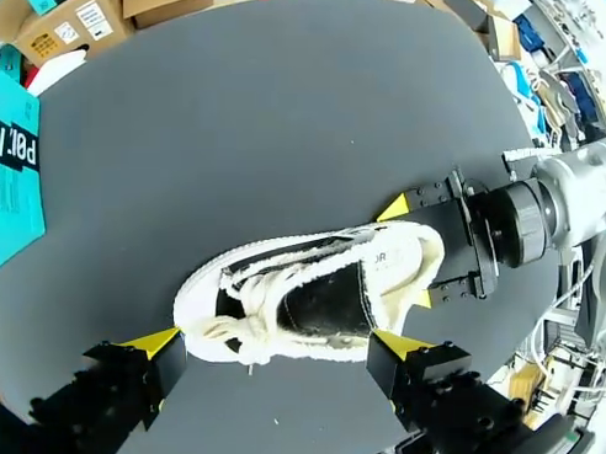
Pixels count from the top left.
(1) What's the depth to the surface at (x=407, y=415)? Tell me briefly.
Solution: Somewhere near 6.6 centimetres.
(2) What's the depth to the surface at (x=86, y=202)? Tell me briefly.
Solution: Somewhere near 21.6 centimetres.
(3) What's the depth to the surface at (x=403, y=350)? Tell me briefly.
Solution: Somewhere near 8.5 centimetres.
(4) What's the depth to the surface at (x=311, y=337)? Tell me briefly.
Solution: Somewhere near 16.2 centimetres.
